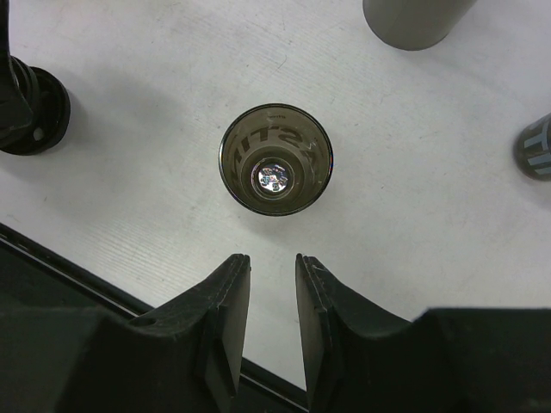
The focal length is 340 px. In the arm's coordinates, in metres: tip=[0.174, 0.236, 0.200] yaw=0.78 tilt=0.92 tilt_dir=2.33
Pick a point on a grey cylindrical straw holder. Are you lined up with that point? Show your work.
Grey cylindrical straw holder: pixel (417, 21)
Going straight down, the gripper lands at: (265, 234)
Offset right in the image: about 0.146 m
Offset up in the image: about 0.206 m
Image right, in the arm's axes = (cos(yaw), sin(yaw)) = (cos(0.78), sin(0.78)) = (0.711, 0.703)
Image up, in the arm's axes = (-sin(yaw), cos(yaw)) = (-0.703, 0.711)
Move = offset right * image right + offset up * image up = 0.146 * (0.711, 0.703) + 0.206 * (-0.703, 0.711) = (-0.041, 0.249) m
Goal = tip + move = (0.174, 0.236) + (-0.041, 0.249) = (0.133, 0.485) m
Distance to move = sqrt((-0.041)^2 + 0.249^2) = 0.252 m
Lined up (within 0.02 m)? 0.252 >= 0.02, so no
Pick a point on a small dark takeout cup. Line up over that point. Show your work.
Small dark takeout cup: pixel (275, 160)
Going straight down, the gripper lands at: (265, 234)
Offset right in the image: about 0.011 m
Offset up in the image: about 0.076 m
Image right, in the arm's axes = (cos(yaw), sin(yaw)) = (cos(0.78), sin(0.78)) = (0.711, 0.703)
Image up, in the arm's axes = (-sin(yaw), cos(yaw)) = (-0.703, 0.711)
Move = offset right * image right + offset up * image up = 0.011 * (0.711, 0.703) + 0.076 * (-0.703, 0.711) = (-0.046, 0.062) m
Goal = tip + move = (0.174, 0.236) + (-0.046, 0.062) = (0.128, 0.298) m
Distance to move = sqrt((-0.046)^2 + 0.062^2) = 0.077 m
Lined up before moving (within 0.02 m)? 0.077 >= 0.02, so no
